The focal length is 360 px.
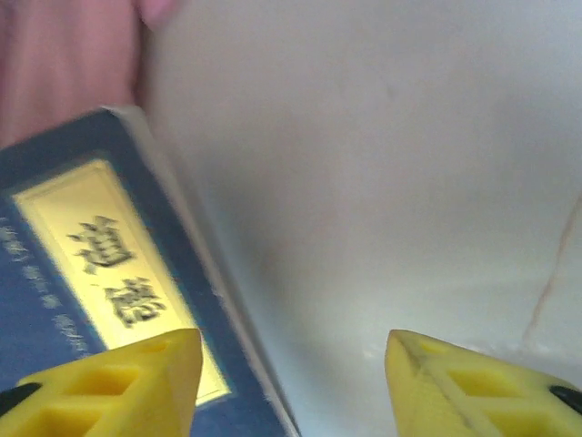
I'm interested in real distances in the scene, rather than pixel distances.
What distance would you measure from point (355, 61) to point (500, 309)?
0.322 feet

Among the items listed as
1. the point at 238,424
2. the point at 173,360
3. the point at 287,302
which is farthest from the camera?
the point at 287,302

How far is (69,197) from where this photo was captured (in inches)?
4.24

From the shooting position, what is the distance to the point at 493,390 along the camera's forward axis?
0.233 ft

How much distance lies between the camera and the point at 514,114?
10.4cm

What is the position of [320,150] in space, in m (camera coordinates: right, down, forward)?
(0.012, -0.027, 0.141)

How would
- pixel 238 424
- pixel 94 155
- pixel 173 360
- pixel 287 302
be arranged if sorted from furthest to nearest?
pixel 287 302, pixel 238 424, pixel 94 155, pixel 173 360

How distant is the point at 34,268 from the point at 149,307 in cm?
3.8

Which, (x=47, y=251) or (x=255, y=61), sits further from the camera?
(x=255, y=61)

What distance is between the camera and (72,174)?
0.106m

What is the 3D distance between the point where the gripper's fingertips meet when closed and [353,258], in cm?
5.8

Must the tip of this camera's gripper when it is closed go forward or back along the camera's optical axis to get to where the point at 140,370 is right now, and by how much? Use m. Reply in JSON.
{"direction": "back", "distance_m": 0.024}

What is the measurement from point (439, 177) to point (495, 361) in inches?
2.52

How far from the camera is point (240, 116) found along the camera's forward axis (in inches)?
6.30

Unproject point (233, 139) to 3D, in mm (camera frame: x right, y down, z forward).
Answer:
(-26, -36, 165)

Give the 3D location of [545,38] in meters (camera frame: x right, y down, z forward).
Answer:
(0.070, -0.049, 0.097)

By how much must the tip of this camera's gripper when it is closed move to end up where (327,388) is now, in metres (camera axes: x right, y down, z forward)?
(0.016, 0.044, 0.070)

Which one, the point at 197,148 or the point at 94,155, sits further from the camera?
the point at 197,148

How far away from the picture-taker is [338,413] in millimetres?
163

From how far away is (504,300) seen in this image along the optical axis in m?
0.115

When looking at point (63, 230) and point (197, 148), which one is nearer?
point (63, 230)

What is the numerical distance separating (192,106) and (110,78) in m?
0.041

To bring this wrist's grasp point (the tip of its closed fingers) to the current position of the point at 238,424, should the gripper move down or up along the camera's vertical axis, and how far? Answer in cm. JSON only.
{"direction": "down", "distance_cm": 4.2}

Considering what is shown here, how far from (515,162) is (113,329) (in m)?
0.139

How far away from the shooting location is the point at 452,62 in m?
0.110

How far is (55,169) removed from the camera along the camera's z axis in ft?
0.346

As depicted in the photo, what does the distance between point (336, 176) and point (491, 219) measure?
5.6 cm
